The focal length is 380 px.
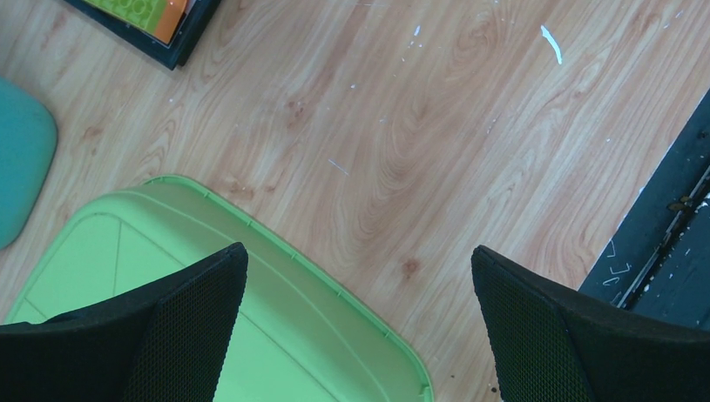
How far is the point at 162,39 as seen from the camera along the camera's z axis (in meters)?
0.336

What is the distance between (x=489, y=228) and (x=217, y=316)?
0.231 meters

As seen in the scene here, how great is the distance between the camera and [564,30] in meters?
0.288

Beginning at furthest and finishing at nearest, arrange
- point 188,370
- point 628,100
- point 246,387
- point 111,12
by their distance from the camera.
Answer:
point 111,12 → point 628,100 → point 246,387 → point 188,370

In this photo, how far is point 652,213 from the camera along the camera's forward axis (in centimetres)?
27.2

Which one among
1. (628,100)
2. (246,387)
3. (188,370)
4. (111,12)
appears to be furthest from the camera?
(111,12)

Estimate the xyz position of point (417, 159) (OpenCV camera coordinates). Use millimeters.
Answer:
(52, -34, 311)

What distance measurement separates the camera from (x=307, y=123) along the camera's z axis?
0.334m

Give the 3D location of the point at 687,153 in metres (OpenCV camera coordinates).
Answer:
(0.243, -0.035, 0.269)

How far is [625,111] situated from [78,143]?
50.5 cm

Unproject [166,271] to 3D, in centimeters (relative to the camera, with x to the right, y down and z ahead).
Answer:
(-13.5, 5.1, 27.0)

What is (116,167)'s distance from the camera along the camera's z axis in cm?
38.0

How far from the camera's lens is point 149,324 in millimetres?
83

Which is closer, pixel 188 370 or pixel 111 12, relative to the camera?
pixel 188 370

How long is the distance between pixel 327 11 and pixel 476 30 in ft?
0.429

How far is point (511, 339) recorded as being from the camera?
11.0 centimetres

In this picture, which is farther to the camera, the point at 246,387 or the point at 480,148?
the point at 480,148

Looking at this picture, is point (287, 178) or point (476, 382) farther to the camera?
point (287, 178)

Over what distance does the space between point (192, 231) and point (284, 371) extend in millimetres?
125

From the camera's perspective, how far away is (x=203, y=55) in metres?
0.363

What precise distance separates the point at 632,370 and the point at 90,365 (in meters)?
0.092

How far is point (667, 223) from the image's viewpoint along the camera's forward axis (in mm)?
270

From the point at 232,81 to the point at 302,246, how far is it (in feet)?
0.556
